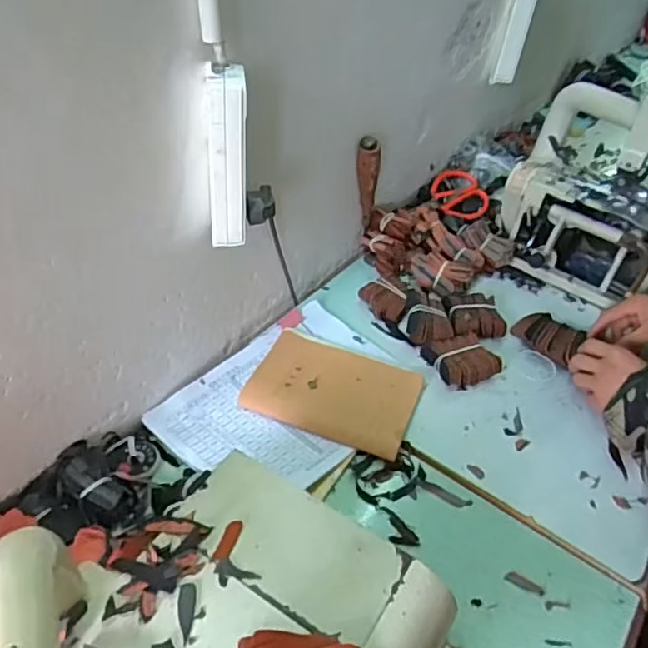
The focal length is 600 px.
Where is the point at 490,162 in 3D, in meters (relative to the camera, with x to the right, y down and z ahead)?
(0.296, -0.286, 1.047)

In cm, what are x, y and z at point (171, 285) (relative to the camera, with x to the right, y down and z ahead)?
(-16.6, -4.2, 65.0)

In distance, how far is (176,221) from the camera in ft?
1.996

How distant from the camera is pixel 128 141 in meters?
0.509

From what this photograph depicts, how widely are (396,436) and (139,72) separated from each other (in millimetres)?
469

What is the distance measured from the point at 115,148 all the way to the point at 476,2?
25.15 inches

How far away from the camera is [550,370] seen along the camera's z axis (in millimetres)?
807

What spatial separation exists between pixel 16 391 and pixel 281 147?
1.238ft

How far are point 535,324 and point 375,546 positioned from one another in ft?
1.582

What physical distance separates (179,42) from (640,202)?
0.684 metres

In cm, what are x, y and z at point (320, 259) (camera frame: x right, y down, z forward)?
(-0.5, -9.7, 89.6)

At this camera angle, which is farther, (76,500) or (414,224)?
(414,224)

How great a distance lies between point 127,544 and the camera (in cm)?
55.0

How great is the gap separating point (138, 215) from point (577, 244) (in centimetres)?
77.0

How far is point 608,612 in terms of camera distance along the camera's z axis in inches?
23.01

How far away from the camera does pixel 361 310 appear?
0.868 meters

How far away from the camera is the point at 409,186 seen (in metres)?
0.991

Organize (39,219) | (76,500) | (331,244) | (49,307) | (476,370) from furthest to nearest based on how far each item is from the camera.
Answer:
(331,244) > (476,370) > (76,500) > (49,307) > (39,219)

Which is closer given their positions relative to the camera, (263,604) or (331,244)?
(263,604)

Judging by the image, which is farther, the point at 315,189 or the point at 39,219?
the point at 315,189

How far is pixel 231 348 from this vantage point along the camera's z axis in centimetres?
80.9

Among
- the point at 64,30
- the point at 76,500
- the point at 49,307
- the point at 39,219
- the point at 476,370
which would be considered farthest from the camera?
the point at 476,370

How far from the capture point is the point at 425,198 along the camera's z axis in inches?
40.57
